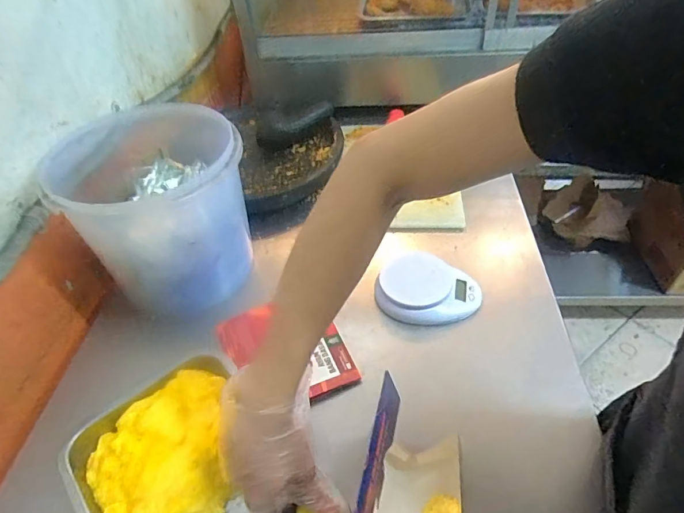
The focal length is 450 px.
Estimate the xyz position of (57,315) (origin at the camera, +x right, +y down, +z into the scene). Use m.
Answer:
(-0.414, 0.086, 0.649)

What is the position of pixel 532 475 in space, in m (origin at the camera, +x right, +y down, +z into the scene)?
(0.218, 0.251, 0.510)

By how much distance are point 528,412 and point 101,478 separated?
49.8 cm

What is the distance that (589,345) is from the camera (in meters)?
1.59

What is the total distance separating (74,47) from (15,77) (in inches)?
4.73

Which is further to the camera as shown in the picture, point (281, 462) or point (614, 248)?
point (614, 248)

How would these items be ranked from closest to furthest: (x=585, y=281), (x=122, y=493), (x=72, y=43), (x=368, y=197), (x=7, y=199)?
1. (x=368, y=197)
2. (x=122, y=493)
3. (x=7, y=199)
4. (x=72, y=43)
5. (x=585, y=281)

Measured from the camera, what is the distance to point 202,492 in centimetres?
48.2

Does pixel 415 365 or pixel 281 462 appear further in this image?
pixel 415 365

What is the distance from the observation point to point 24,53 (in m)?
0.58

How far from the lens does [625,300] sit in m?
1.54

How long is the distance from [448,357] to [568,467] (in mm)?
188

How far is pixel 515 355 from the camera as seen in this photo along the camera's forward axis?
61.1 cm

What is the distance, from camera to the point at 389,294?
655mm

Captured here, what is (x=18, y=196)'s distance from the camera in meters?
0.57

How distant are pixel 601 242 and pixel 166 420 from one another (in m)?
1.62

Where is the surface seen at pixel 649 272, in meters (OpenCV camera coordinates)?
(1.072, 0.057, 1.551)

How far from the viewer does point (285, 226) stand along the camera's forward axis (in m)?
0.86

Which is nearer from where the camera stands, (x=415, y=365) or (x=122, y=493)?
(x=122, y=493)

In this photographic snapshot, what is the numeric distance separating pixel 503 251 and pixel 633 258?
1.15 metres

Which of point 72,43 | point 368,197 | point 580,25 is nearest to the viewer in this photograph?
point 580,25

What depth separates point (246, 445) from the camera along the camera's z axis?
0.39 metres

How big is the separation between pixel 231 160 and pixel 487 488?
1.668 feet
